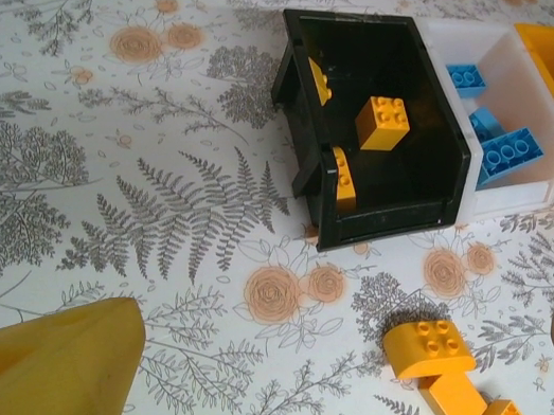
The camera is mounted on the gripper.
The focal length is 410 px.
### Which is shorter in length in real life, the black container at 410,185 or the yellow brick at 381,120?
The yellow brick.

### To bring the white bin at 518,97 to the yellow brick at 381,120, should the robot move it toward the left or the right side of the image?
Left.

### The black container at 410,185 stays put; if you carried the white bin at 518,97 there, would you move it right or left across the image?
Left.

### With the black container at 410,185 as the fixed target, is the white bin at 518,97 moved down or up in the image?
Down.

